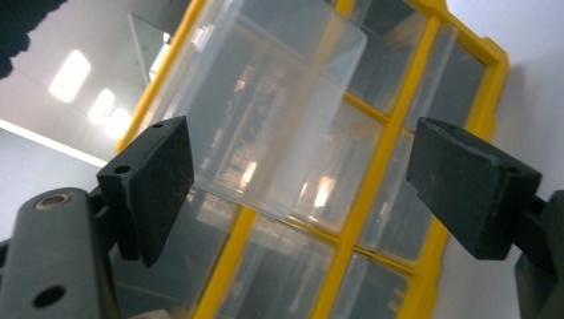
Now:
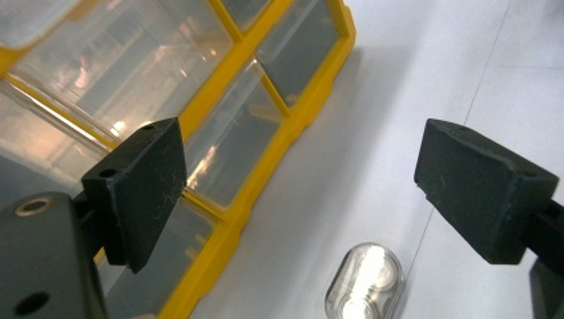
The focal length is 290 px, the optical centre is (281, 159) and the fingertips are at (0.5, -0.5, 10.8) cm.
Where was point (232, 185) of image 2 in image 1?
[414, 240]
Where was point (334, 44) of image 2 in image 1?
[483, 75]
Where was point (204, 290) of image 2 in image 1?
out of view
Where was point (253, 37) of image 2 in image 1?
[398, 114]
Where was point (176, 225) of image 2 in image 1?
[372, 281]
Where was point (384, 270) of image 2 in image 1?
out of view
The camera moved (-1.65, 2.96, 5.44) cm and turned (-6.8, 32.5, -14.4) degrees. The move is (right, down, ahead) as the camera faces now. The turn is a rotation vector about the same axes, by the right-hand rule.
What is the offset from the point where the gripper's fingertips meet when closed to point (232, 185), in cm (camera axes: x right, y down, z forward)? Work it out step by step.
Same point in image 1: (414, 240)
Lens distortion: small
Without the rotation = (414, 240) rotated by (6.8, -32.5, 14.4) degrees = (224, 207)
Shift in y = 207 - 185 = 22 px
Pixels from centre = 207 - 159 = 48 px
Depth = (focal length × move down - pixels from centre × move ahead) / shift = (290 × 2.96 - 48 × 5.44) / 22 = (858.4 - 261.12) / 22 = 597.28 / 22 = 27.1 cm
Right of the camera = (x - centre x) × depth / focal length = (232 - 281) × 27.1 / 290 = -4.6 cm
Down from the camera = (y - centre y) × depth / focal length = (185 - 159) × 27.1 / 290 = 2.4 cm
Offset = (right, down, depth) - fingertips = (-4.6, 2.4, 27.1) - (0.5, -0.5, 10.8) = (-5.1, 2.9, 16.3) cm
If I closed now, would that point be between the fingertips? no
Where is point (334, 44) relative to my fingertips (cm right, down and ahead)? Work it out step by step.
Same point in image 1: (483, 75)
Lens distortion: small
Without the rotation = (483, 75) rotated by (6.8, -32.5, 14.4) degrees = (312, 83)
Shift in y = 83 - 44 = 39 px
Pixels from centre = 83 - 159 = -76 px
Depth = (focal length × move down - pixels from centre × move ahead) / shift = (290 × 2.96 - (-76) × 5.44) / 39 = (858.4 - (-413.44)) / 39 = 1271.84 / 39 = 32.6 cm
Right of the camera = (x - centre x) × depth / focal length = (334 - 281) × 32.6 / 290 = 6.0 cm
Down from the camera = (y - centre y) × depth / focal length = (44 - 159) × 32.6 / 290 = -12.9 cm
Offset = (right, down, depth) - fingertips = (6.0, -12.9, 32.6) - (0.5, -0.5, 10.8) = (5.5, -12.4, 21.8) cm
If I closed now, would that point be between the fingertips? no
